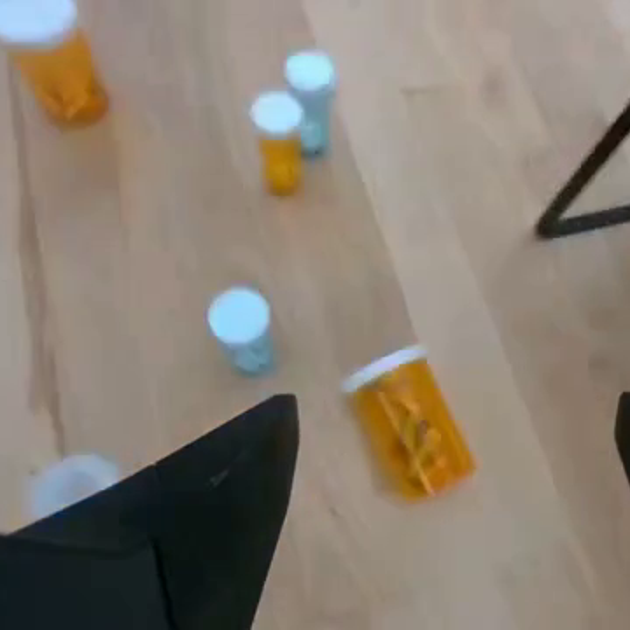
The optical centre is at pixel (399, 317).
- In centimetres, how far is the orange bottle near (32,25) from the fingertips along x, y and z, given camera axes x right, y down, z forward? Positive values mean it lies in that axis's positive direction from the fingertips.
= (-19.5, -16.5, 17.2)
